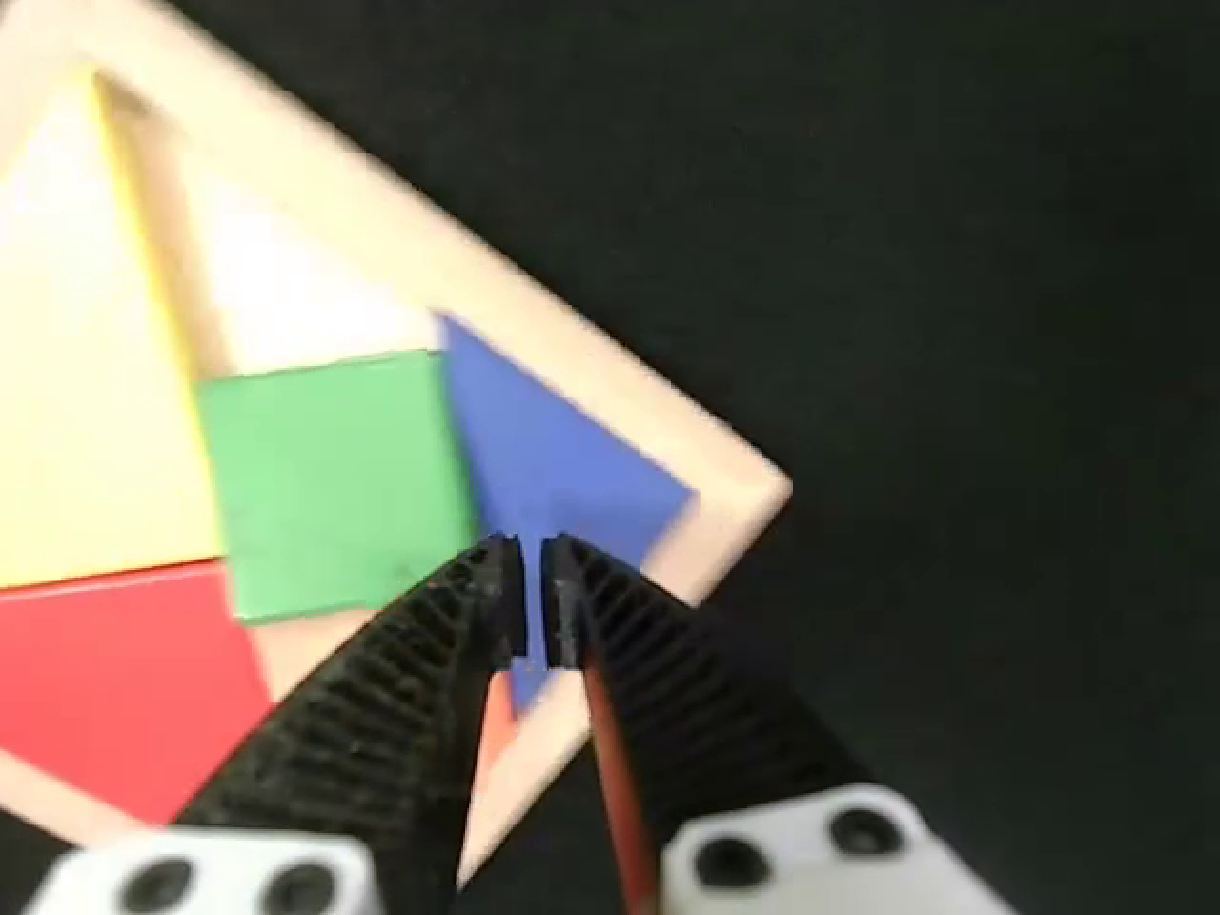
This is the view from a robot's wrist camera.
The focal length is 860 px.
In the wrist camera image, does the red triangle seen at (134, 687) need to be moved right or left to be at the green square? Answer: right
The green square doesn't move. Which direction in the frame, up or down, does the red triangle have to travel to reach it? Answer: up
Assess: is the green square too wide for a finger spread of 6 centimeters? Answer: no
